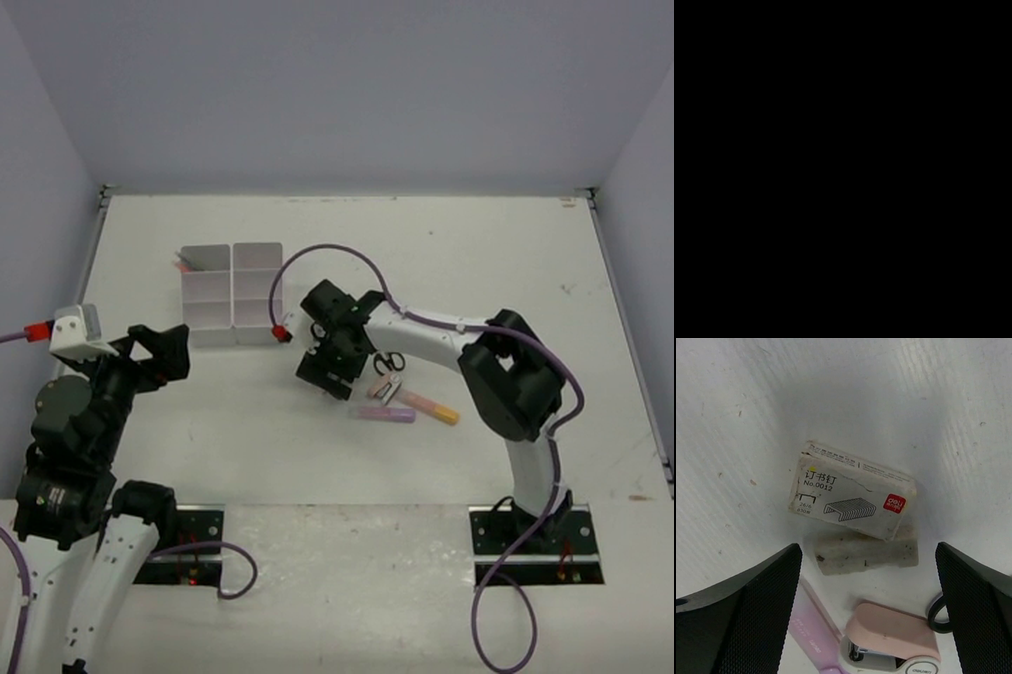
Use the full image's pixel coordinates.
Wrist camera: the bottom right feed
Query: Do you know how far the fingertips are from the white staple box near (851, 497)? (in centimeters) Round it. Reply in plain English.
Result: Roughly 3 centimeters.
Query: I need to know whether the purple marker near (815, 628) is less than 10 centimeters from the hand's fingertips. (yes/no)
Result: yes
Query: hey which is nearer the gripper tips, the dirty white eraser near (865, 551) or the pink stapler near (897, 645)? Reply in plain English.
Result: Closest is the dirty white eraser.
